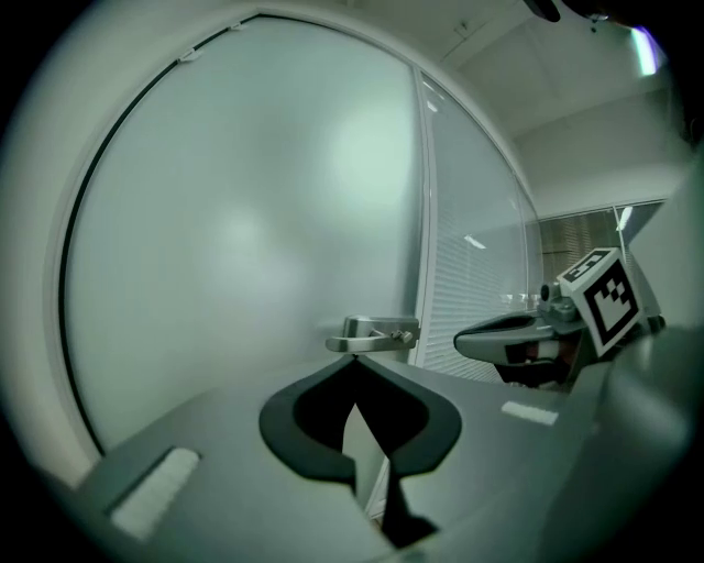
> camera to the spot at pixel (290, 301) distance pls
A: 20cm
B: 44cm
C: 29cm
C
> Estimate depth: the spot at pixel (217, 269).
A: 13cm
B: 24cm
B
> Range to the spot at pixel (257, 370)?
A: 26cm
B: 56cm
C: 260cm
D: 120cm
A
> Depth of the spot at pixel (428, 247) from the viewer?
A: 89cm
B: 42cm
B
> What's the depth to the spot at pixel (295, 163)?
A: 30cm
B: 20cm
A
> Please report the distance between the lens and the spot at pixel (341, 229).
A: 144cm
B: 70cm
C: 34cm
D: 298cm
C
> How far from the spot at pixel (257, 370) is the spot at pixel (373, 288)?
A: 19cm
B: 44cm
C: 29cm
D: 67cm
C
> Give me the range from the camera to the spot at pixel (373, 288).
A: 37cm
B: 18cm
A
